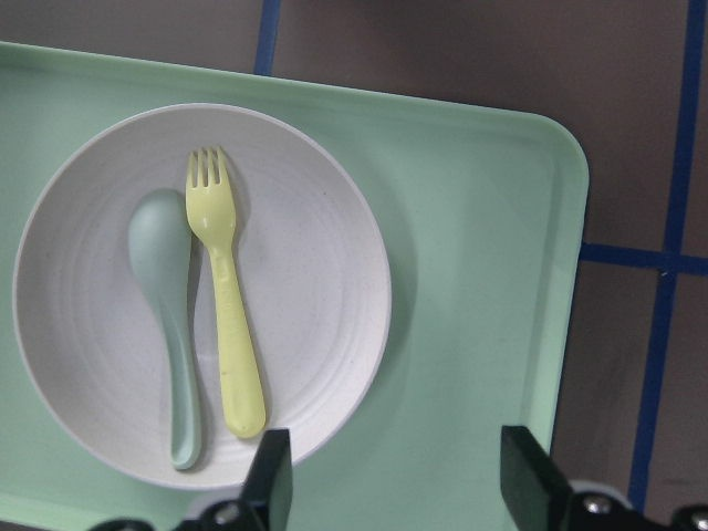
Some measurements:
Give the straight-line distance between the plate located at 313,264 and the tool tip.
12.4 cm
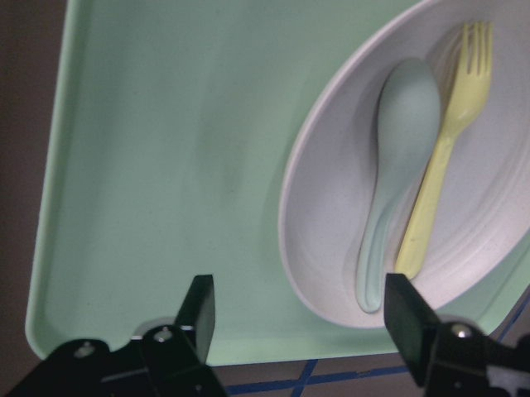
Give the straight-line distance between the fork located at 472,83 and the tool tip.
13.6 cm
